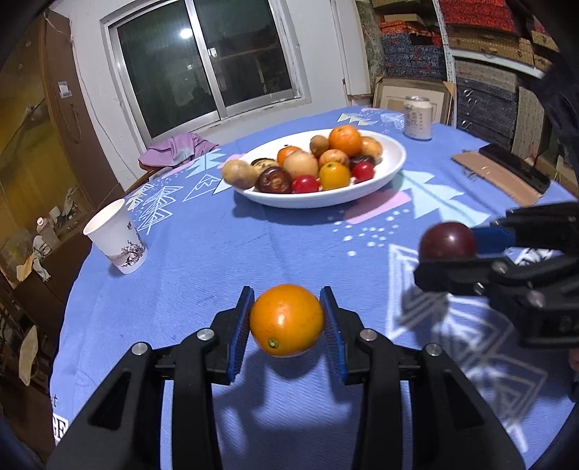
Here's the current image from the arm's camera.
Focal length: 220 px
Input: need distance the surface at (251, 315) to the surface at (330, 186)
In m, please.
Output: 0.179 meters
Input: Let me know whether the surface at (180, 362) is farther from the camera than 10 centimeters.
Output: no
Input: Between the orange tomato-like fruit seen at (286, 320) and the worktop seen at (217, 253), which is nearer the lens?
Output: the orange tomato-like fruit
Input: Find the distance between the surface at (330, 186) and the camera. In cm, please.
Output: 23.8 centimeters
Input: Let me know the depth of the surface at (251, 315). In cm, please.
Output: 10.2 centimeters
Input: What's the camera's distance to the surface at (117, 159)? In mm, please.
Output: 1041 millimeters
